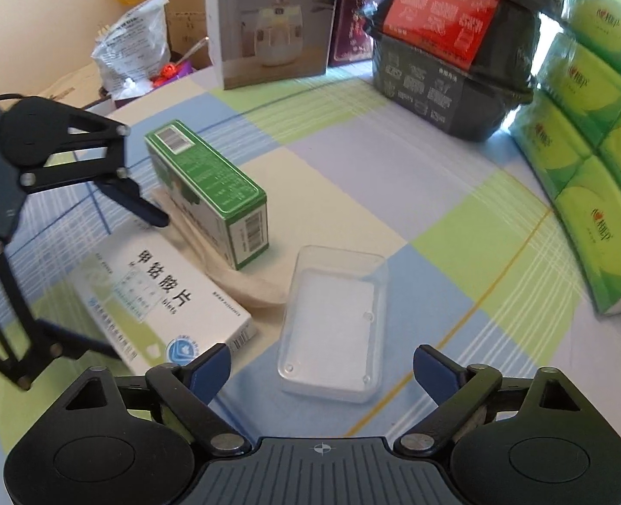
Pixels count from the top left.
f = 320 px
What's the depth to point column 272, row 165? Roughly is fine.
27 cm.
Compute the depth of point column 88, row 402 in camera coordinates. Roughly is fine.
6 cm.
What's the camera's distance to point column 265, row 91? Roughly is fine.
35 cm.
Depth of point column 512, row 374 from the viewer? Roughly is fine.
18 cm.
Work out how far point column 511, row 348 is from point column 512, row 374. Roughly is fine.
2 cm.
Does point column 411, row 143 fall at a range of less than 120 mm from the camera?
No.
